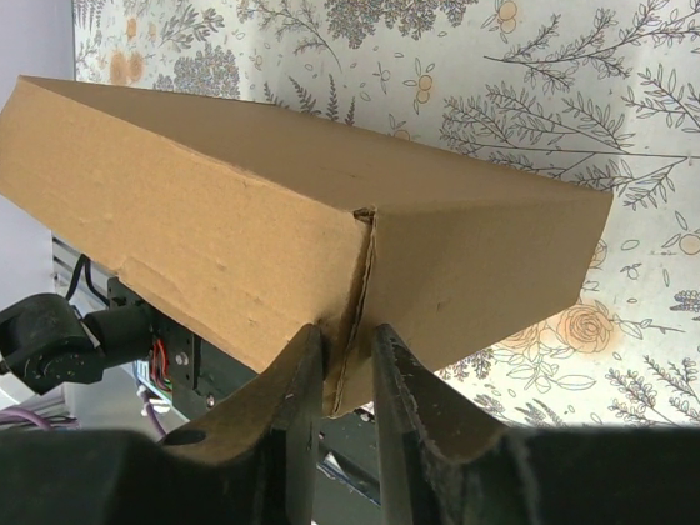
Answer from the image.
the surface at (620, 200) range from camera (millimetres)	259
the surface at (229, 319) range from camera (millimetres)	165
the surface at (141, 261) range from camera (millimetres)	194
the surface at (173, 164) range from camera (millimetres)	181
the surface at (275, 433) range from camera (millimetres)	75
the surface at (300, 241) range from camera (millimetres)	145
